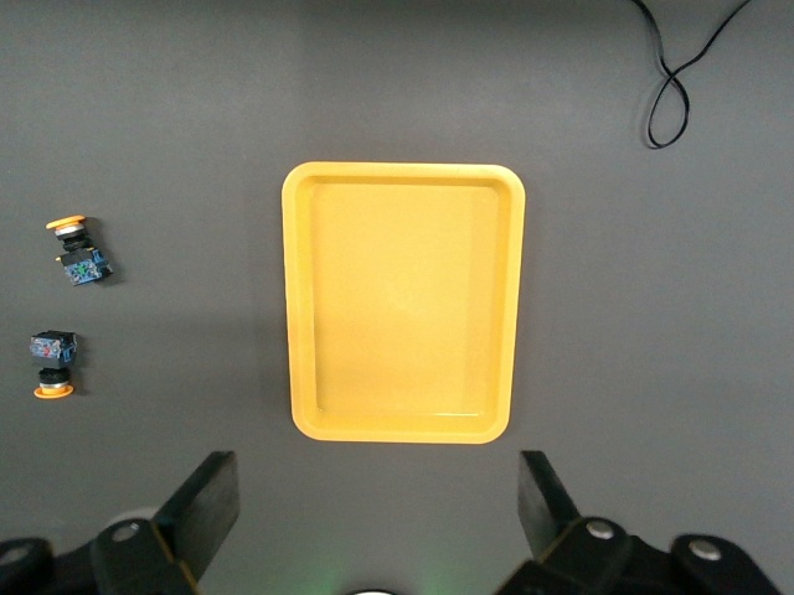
Looking at the picture, what's the actual width of the yellow tray at pixel 403,251?

26.1 cm

please estimate depth for the yellow tray at pixel 403,251

55.8 cm

